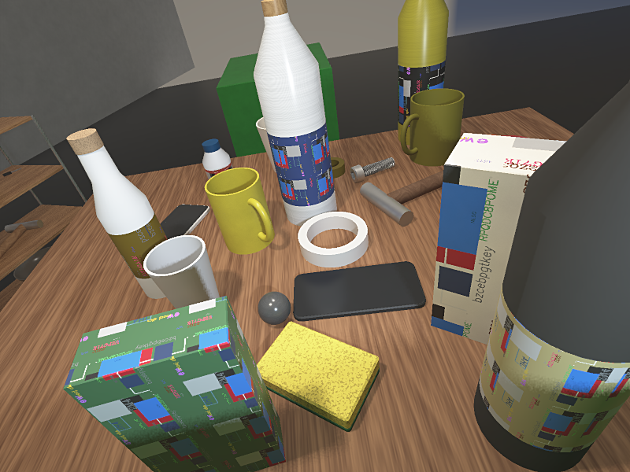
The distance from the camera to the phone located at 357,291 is 0.46 meters.
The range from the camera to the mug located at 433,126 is 0.64 meters.
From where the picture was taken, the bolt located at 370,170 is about 0.67 meters away.
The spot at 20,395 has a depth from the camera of 0.42 meters.
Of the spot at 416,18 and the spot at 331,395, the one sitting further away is the spot at 416,18.
